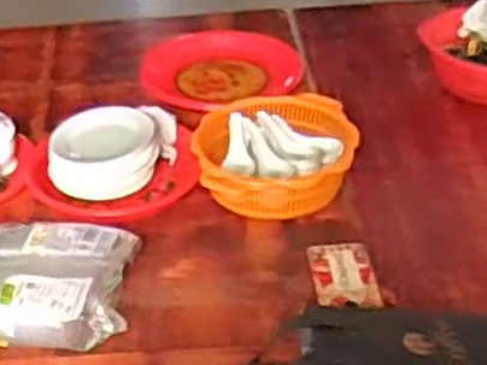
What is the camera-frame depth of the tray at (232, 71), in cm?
153.8
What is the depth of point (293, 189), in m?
1.238
